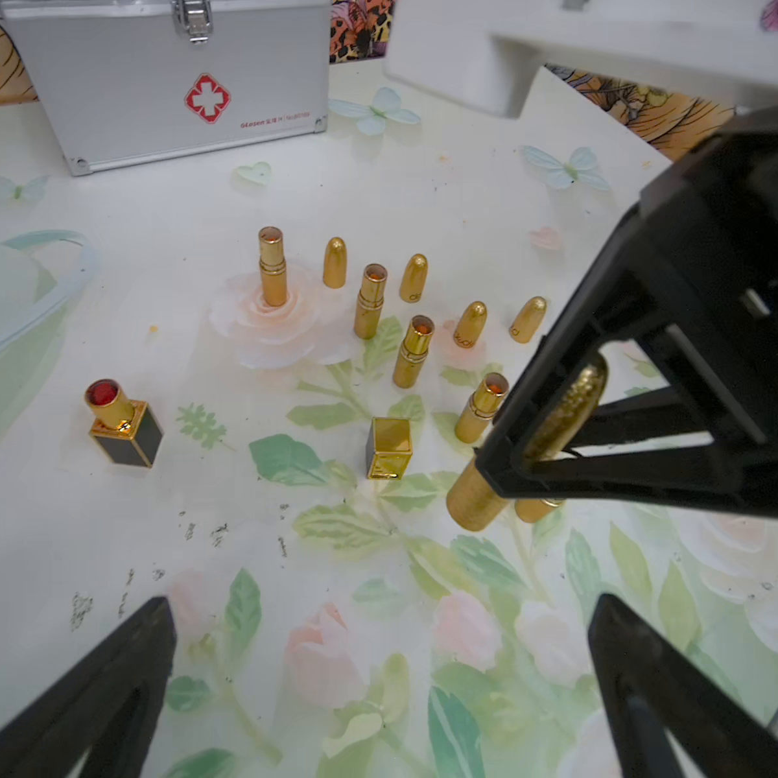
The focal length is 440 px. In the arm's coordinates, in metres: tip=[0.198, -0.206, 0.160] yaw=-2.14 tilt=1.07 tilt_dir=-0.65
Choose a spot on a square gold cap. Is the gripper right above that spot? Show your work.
Square gold cap: at (389, 449)
Where the gripper would land: (343, 661)
Offset right in the image ≈ 0.020 m
Offset up in the image ≈ 0.099 m
Image right, in the arm's axes = (cos(yaw), sin(yaw)) = (cos(-2.14), sin(-2.14)) = (-0.539, -0.842)
Image up, in the arm's axes = (-sin(yaw), cos(yaw)) = (0.842, -0.539)
Move = offset right × image right + offset up × image up = 0.020 × (-0.539, -0.842) + 0.099 × (0.842, -0.539) = (0.073, -0.070) m
Target = tip + move = (0.198, -0.206) + (0.073, -0.070) = (0.271, -0.276) m
Distance to move = √(0.073² + (-0.070)²) = 0.101 m
Lined up (within 0.02 m)? 0.101 ≥ 0.02, so no
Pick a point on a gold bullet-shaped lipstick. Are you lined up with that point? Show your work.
Gold bullet-shaped lipstick: at (377, 273)
Where the gripper would land: (343, 661)
Offset right in the image ≈ 0.008 m
Offset up in the image ≈ 0.215 m
Image right, in the arm's axes = (cos(yaw), sin(yaw)) = (cos(-2.14), sin(-2.14)) = (-0.539, -0.842)
Image up, in the arm's axes = (-sin(yaw), cos(yaw)) = (0.842, -0.539)
Move = offset right × image right + offset up × image up = 0.008 × (-0.539, -0.842) + 0.215 × (0.842, -0.539) = (0.177, -0.123) m
Target = tip + move = (0.198, -0.206) + (0.177, -0.123) = (0.375, -0.329) m
Distance to move = √(0.177² + (-0.123)²) = 0.216 m
Lined up (within 0.02 m)? 0.216 ≥ 0.02, so no
